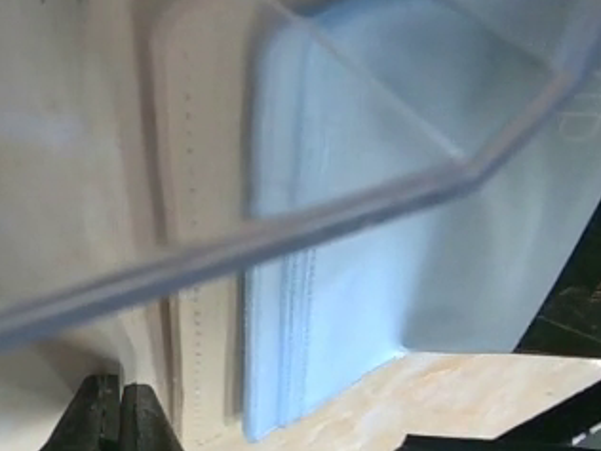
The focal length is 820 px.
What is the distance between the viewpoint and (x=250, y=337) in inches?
6.08

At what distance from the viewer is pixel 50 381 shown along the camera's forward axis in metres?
0.134

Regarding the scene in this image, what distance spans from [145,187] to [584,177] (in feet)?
0.262

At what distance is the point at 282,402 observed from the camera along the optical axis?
17.7cm

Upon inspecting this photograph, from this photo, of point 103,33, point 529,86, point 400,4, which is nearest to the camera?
point 103,33

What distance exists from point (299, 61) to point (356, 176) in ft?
0.089

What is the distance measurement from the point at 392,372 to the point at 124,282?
0.310 ft

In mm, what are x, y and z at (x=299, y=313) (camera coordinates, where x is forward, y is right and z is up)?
(156, -1, -16)

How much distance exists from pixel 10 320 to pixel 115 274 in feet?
0.058

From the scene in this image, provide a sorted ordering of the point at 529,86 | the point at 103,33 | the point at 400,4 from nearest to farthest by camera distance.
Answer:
the point at 103,33, the point at 400,4, the point at 529,86

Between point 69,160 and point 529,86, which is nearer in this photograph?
point 69,160

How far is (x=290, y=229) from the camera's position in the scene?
5.47 inches

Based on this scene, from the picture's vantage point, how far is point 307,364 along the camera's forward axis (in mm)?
171

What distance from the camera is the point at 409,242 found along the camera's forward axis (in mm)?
158

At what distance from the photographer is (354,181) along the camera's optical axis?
0.140m

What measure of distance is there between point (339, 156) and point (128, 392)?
0.051 metres

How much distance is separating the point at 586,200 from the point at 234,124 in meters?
0.071

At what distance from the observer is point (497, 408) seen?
257mm

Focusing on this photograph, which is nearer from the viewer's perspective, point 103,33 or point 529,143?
point 103,33

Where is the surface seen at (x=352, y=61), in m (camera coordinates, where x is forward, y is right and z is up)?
(0.124, 0.007, 0.023)

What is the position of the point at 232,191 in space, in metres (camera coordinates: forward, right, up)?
(0.127, -0.011, 0.005)

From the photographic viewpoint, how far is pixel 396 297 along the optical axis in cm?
16.8

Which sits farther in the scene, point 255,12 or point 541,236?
point 541,236
